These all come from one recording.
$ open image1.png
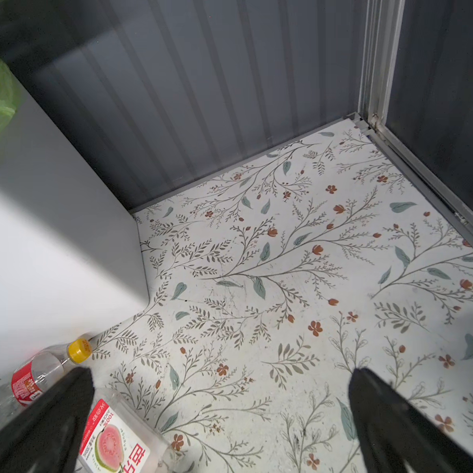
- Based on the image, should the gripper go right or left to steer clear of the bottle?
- Right
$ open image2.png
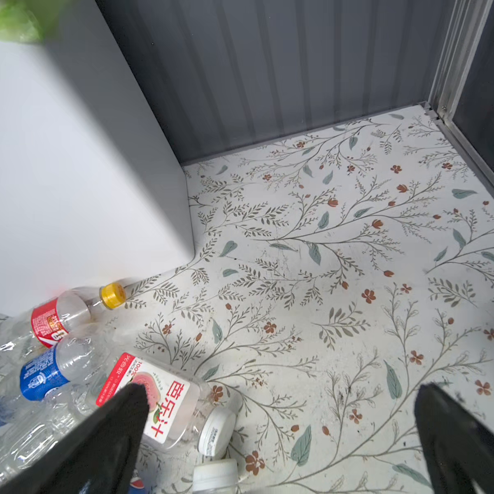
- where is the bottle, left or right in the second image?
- Left
